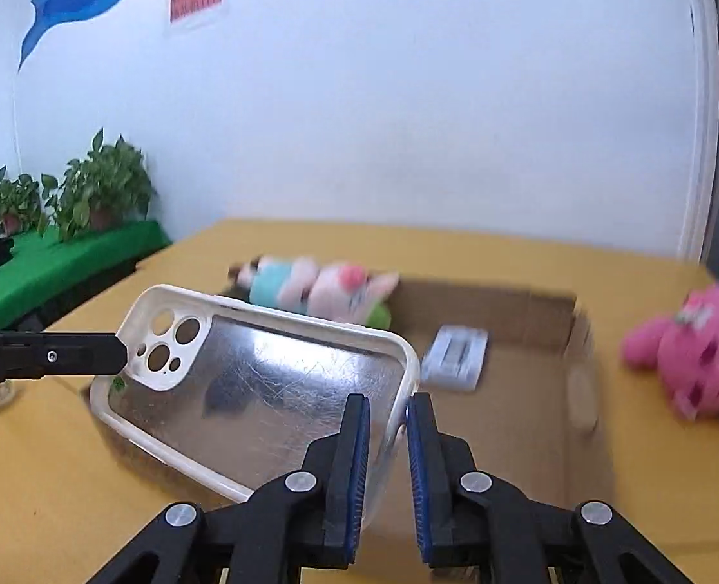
the case located at x=258, y=389 depth from viewpoint: 6 inches
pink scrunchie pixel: Not in view
far object the point at x=245, y=530 vs the point at x=658, y=19: The point at x=658, y=19
